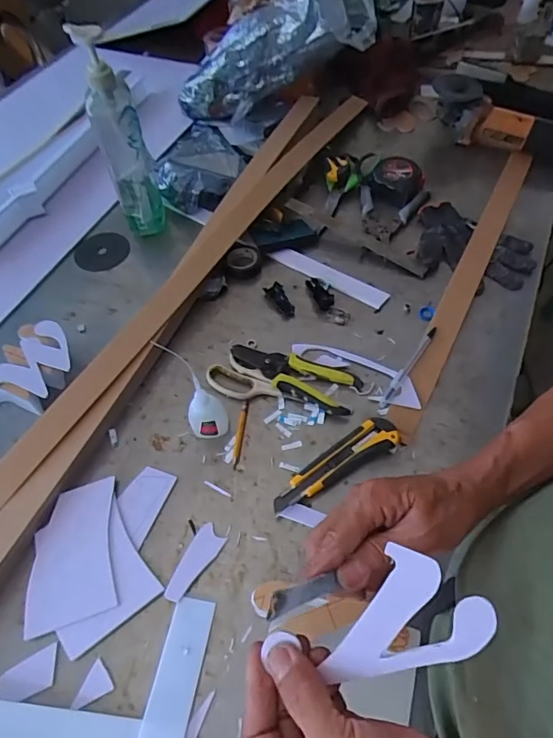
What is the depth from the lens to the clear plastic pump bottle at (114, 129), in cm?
69.1
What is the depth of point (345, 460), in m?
0.53
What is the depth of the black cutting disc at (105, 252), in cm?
78.0
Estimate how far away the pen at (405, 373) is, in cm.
61.6
